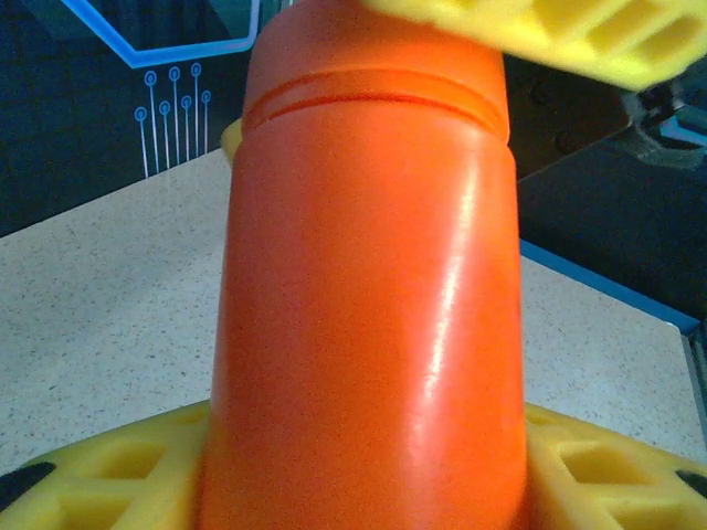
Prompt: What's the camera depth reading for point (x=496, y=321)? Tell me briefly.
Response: I'd say 60 millimeters.

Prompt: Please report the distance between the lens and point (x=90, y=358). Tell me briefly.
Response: Point (x=90, y=358) sits about 348 millimeters away.

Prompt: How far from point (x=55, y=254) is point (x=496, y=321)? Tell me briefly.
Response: Straight line: 483 millimeters.

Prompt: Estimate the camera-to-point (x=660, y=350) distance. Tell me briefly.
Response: It's about 526 millimeters away.

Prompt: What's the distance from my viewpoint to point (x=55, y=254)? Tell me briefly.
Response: The depth is 425 millimeters.

